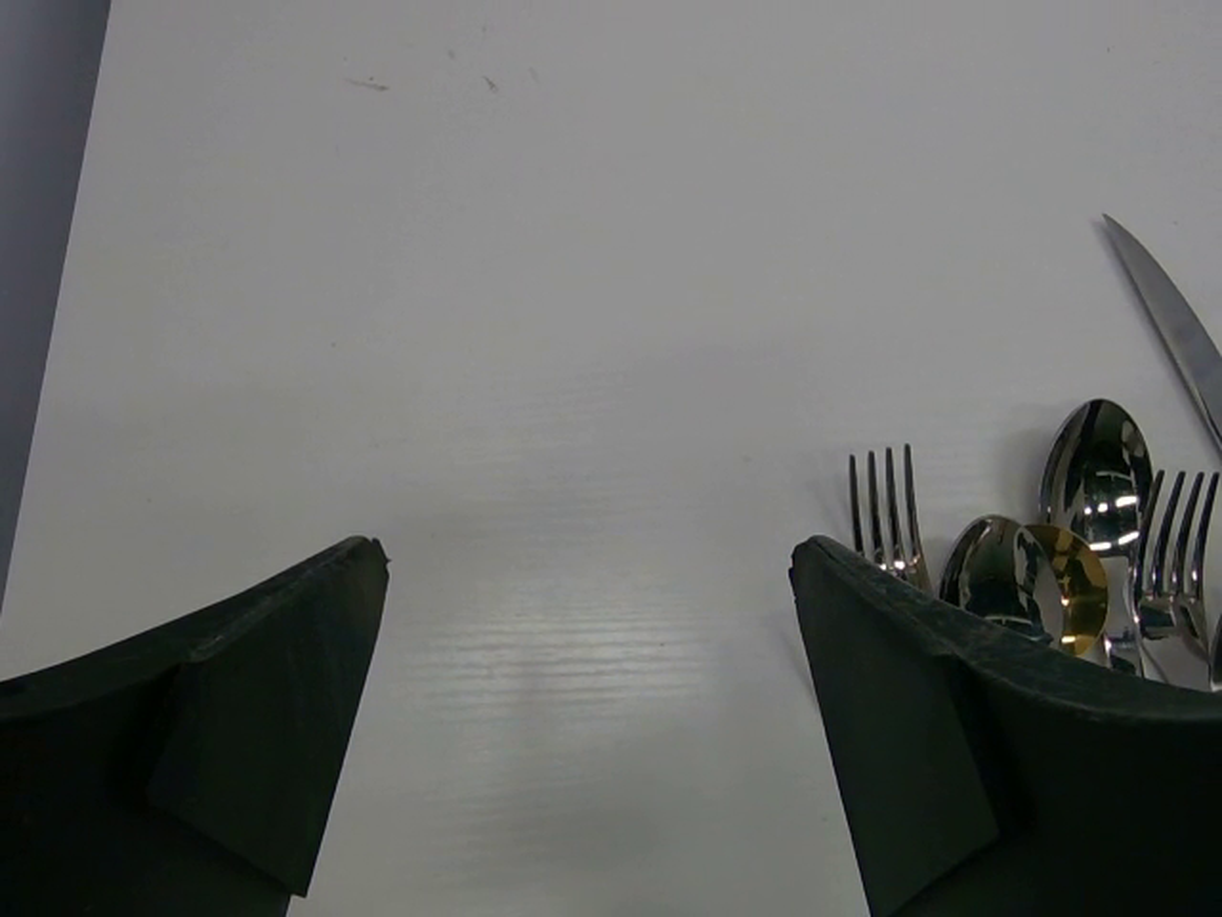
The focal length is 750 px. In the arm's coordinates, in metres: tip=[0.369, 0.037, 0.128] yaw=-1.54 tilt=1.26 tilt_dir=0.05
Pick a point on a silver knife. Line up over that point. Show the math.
Silver knife: at (1190, 344)
Where the gripper would land: (615, 638)
Gap right in the picture ≈ 0.219 m
Gap up in the picture ≈ 0.105 m
Picture right, in the arm's axes = (cos(yaw), sin(yaw)) = (cos(-1.54), sin(-1.54)) = (0.031, -1.000)
Picture up, in the arm's axes = (-sin(yaw), cos(yaw)) = (1.000, 0.031)
Move = gap right * picture right + gap up * picture up = 0.219 * (0.031, -1.000) + 0.105 * (1.000, 0.031) = (0.112, -0.216) m
New position = tip + move = (0.369, 0.037) + (0.112, -0.216) = (0.481, -0.179) m
Distance to move = sqrt(0.112^2 + (-0.216)^2) = 0.243 m
Lined up before the move (within 0.02 m)? 0.243 >= 0.02, so no
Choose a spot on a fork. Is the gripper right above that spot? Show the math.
Fork: at (909, 558)
Where the gripper would land: (615, 638)
Gap right in the picture ≈ 0.103 m
Gap up in the picture ≈ 0.026 m
Picture right, in the arm's axes = (cos(yaw), sin(yaw)) = (cos(-1.54), sin(-1.54)) = (0.031, -1.000)
Picture up, in the arm's axes = (-sin(yaw), cos(yaw)) = (1.000, 0.031)
Move = gap right * picture right + gap up * picture up = 0.103 * (0.031, -1.000) + 0.026 * (1.000, 0.031) = (0.029, -0.102) m
New position = tip + move = (0.369, 0.037) + (0.029, -0.102) = (0.398, -0.065) m
Distance to move = sqrt(0.029^2 + (-0.102)^2) = 0.106 m
Lined up (within 0.02 m)? 0.106 >= 0.02, so no
